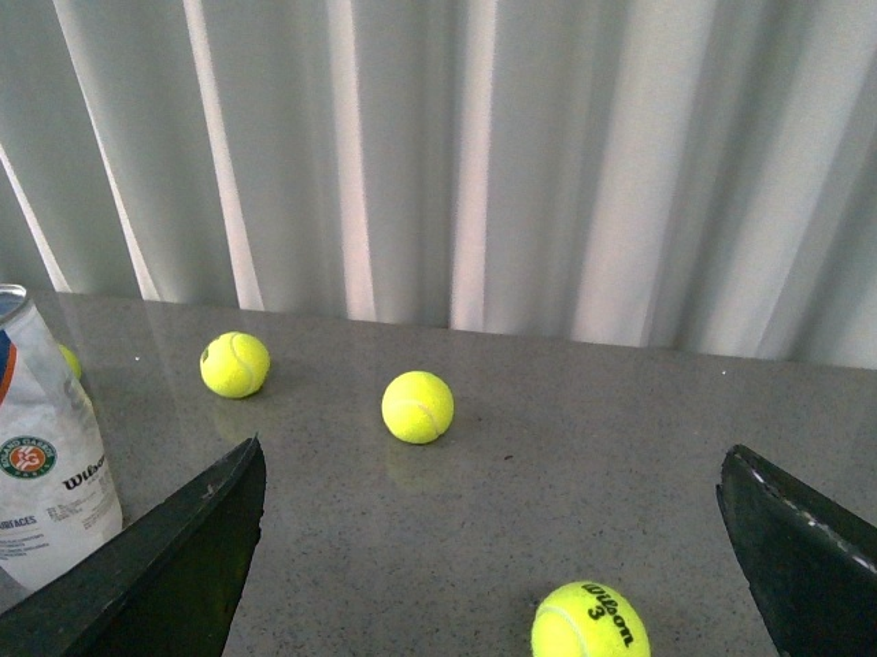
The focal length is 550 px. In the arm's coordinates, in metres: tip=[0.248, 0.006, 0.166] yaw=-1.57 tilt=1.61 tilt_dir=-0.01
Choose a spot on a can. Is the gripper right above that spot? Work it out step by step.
Can: at (48, 460)
Spot straight below the gripper: below the picture
Offset right in the picture: about -0.236 m
Offset up in the picture: about 0.165 m
Picture right, in the arm's axes = (cos(yaw), sin(yaw)) = (cos(-1.57), sin(-1.57)) = (0.001, -1.000)
Picture up, in the arm's axes = (-sin(yaw), cos(yaw)) = (1.000, 0.001)
Move = offset right * picture right + offset up * picture up = -0.236 * (0.001, -1.000) + 0.165 * (1.000, 0.001) = (0.165, 0.236) m
Target = tip + move = (0.248, 0.006) + (0.165, 0.236) = (0.413, 0.242) m
Distance to move = sqrt(0.165^2 + 0.236^2) = 0.288 m
Lined up (within 0.02 m)? 0.288 >= 0.02, so no
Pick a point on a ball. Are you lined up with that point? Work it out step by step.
Ball: at (589, 622)
Spot straight below the gripper: below the picture
Offset right in the picture: about 0.071 m
Offset up in the picture: about 0.110 m
Picture right, in the arm's axes = (cos(yaw), sin(yaw)) = (cos(-1.57), sin(-1.57)) = (0.001, -1.000)
Picture up, in the arm's axes = (-sin(yaw), cos(yaw)) = (1.000, 0.001)
Move = offset right * picture right + offset up * picture up = 0.071 * (0.001, -1.000) + 0.110 * (1.000, 0.001) = (0.110, -0.071) m
Target = tip + move = (0.248, 0.006) + (0.110, -0.071) = (0.358, -0.065) m
Distance to move = sqrt(0.110^2 + (-0.071)^2) = 0.131 m
Lined up (within 0.02 m)? 0.131 >= 0.02, so no
